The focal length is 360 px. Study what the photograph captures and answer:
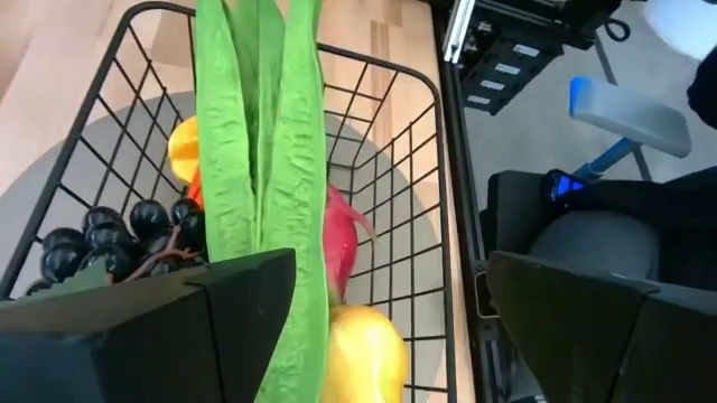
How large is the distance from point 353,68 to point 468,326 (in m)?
0.322

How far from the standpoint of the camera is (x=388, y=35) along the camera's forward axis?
0.494 m

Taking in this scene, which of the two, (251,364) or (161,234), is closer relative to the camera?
(251,364)

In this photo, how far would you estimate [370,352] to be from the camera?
203 mm

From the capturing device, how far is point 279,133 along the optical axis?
0.671 ft

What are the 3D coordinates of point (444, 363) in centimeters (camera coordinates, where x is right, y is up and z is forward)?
(7.5, -14.6, 33.0)

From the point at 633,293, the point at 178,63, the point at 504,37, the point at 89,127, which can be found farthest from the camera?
the point at 504,37

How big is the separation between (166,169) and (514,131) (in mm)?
1225

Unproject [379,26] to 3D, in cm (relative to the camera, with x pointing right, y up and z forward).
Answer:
(2.4, 24.3, 49.5)

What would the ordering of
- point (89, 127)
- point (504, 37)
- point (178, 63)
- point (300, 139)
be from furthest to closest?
1. point (504, 37)
2. point (178, 63)
3. point (89, 127)
4. point (300, 139)

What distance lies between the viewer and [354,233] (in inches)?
10.91

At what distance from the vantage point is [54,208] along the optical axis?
28.6 cm

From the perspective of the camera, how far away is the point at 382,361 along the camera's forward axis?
0.670ft

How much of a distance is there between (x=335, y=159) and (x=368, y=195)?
0.052 metres

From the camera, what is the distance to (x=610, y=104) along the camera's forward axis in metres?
0.626

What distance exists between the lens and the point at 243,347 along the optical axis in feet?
0.240

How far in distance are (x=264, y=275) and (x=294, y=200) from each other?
11.1 centimetres

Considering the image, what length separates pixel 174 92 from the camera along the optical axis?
0.359m

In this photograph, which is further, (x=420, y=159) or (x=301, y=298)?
(x=420, y=159)

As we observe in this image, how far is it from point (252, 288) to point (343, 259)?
188 millimetres

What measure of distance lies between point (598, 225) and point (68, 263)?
625 mm

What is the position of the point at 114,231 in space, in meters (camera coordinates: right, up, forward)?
(-0.112, -0.013, 0.164)
